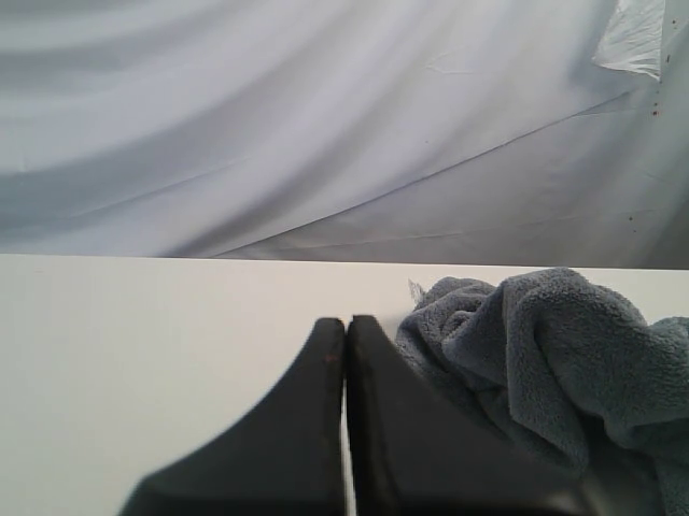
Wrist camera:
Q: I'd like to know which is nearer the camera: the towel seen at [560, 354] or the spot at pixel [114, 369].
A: the towel seen at [560, 354]
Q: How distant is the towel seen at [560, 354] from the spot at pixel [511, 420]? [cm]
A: 4.6 cm
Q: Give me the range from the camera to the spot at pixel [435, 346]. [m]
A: 0.290 m
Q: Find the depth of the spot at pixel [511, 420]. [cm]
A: 25.1 cm
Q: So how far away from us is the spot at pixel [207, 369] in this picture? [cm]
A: 33.9 cm
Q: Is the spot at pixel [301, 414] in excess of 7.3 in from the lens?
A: no
